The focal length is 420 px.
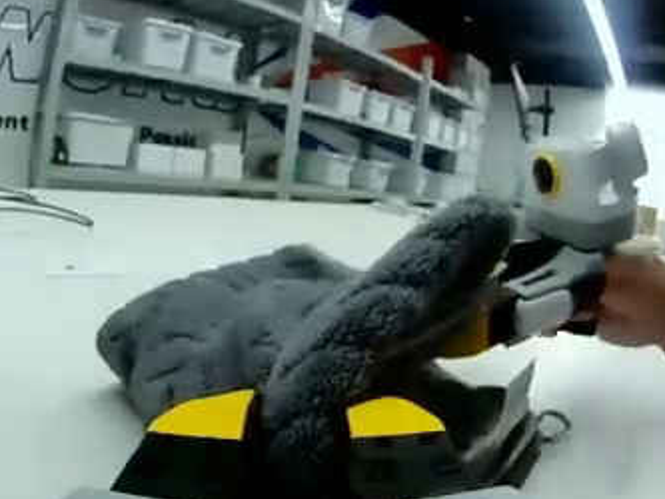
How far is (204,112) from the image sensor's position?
2758mm

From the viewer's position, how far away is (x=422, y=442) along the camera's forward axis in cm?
8.6

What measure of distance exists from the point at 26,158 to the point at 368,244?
2.208 meters

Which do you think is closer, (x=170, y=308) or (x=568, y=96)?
(x=170, y=308)

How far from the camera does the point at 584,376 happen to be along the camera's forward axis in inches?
12.68

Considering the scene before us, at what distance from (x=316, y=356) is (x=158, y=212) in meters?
0.752

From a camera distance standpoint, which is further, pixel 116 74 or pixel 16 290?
pixel 116 74

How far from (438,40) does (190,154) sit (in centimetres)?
373.9

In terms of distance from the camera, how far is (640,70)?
4282mm

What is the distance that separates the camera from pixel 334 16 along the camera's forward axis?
9.005 ft

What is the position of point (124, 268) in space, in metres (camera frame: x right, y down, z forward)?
(-0.226, 0.025, 0.425)

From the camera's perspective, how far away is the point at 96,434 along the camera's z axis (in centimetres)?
17.2

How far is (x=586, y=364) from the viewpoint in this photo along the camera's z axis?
347 mm

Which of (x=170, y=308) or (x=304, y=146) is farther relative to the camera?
(x=304, y=146)

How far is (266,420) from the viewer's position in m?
0.106

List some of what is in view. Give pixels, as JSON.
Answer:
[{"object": "towel", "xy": [246, 328]}]

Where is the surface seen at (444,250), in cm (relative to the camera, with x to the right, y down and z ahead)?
(3.4, 0.1, 12.5)

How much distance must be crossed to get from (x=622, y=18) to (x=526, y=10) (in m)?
1.134
